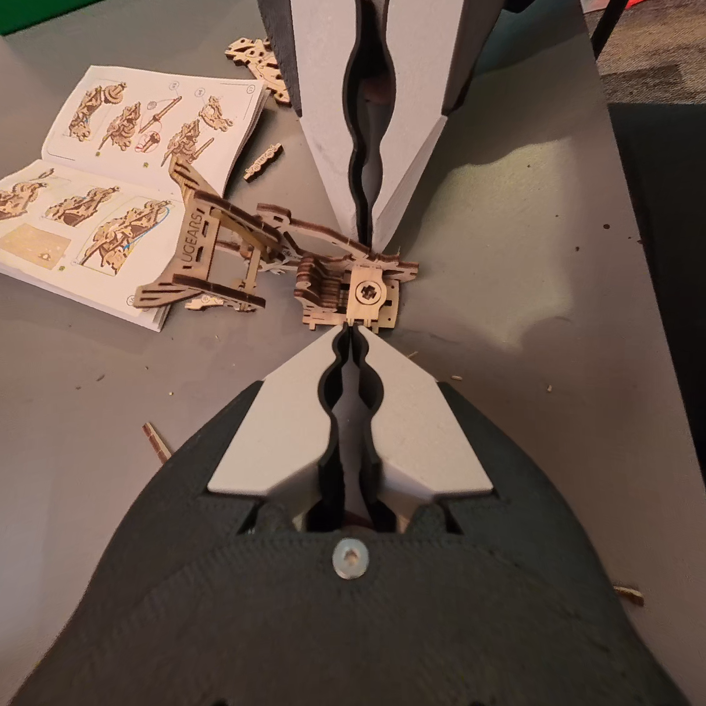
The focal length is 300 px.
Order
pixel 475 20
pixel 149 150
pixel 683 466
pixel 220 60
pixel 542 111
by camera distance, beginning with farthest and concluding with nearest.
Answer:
pixel 220 60, pixel 149 150, pixel 542 111, pixel 683 466, pixel 475 20

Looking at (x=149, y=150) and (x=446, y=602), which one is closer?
(x=446, y=602)

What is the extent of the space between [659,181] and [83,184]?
13.87 inches

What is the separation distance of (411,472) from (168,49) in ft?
1.161

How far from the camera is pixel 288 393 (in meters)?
0.089

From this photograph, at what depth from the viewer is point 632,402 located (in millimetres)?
131

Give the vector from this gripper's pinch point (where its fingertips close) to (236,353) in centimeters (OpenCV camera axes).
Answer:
(-6.5, 1.6, 1.4)

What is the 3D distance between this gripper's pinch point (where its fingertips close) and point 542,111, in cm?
16.7

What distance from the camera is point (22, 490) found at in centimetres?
16.6

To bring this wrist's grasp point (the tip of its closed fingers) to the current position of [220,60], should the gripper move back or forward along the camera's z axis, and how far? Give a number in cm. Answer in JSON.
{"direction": "forward", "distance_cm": 7.1}

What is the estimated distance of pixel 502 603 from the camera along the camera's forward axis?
0.044 m

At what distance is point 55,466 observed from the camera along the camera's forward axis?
0.547 feet

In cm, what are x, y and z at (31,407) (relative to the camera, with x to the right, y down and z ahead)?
(-19.3, 3.3, 17.8)

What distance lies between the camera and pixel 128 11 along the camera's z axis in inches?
10.01

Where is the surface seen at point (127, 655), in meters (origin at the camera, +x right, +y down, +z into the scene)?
(-0.030, 0.041, 0.040)

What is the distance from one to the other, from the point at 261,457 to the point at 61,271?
0.197m

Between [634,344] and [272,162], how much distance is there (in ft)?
0.739

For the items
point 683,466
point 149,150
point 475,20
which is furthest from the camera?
point 149,150

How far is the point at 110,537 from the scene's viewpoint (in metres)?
0.153

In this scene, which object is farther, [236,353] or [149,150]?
[149,150]

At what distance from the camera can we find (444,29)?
0.328ft

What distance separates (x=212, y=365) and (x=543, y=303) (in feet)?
0.582

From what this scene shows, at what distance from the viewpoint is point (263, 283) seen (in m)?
0.174

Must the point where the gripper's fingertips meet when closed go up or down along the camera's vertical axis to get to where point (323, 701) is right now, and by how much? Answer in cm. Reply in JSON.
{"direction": "down", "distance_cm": 5.8}

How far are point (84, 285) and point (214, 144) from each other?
0.118 m

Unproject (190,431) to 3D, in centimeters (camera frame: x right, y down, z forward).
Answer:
(-8.8, 4.2, 16.0)

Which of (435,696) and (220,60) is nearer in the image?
(435,696)
